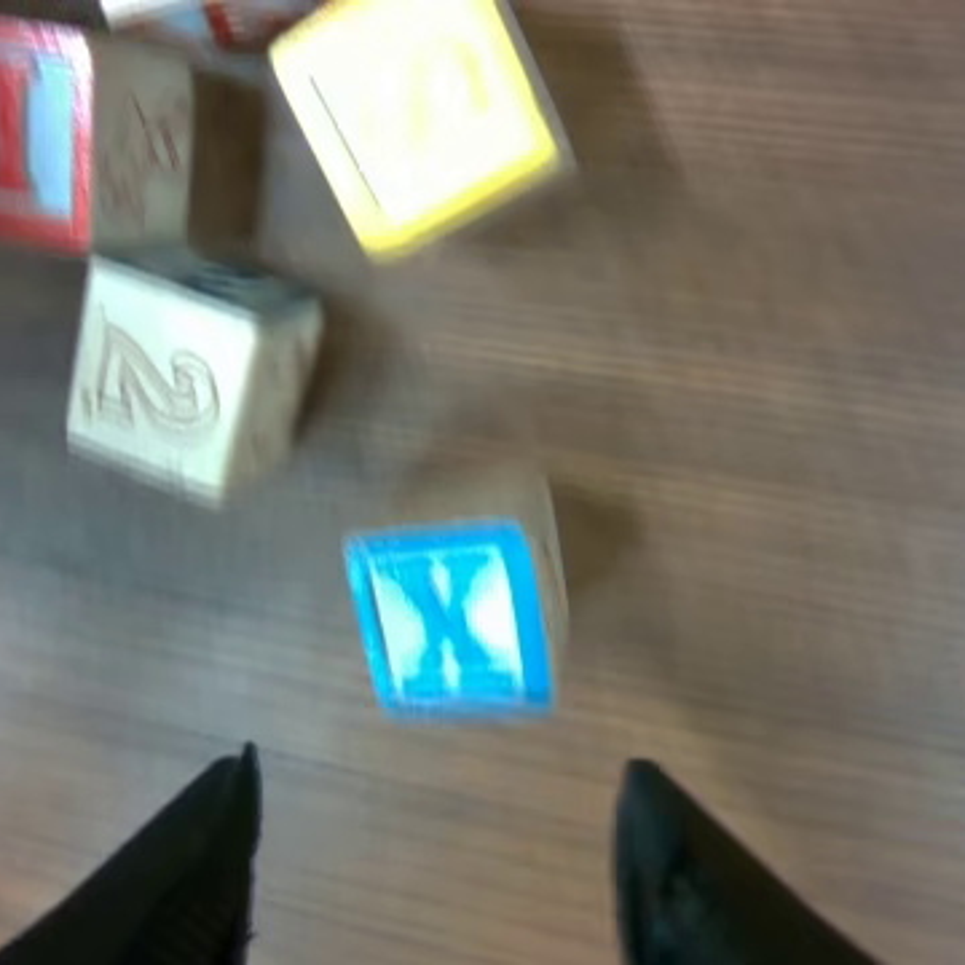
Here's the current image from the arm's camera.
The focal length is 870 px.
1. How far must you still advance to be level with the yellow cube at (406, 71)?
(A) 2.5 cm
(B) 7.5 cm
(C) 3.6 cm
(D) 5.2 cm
(D)
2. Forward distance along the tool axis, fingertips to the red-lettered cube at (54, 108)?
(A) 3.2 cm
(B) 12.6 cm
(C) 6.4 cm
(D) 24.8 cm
(C)
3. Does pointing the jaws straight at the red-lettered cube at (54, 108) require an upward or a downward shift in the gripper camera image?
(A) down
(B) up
(B)
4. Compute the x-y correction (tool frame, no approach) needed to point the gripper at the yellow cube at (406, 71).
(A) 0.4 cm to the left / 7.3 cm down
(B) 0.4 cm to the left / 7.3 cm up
(B)
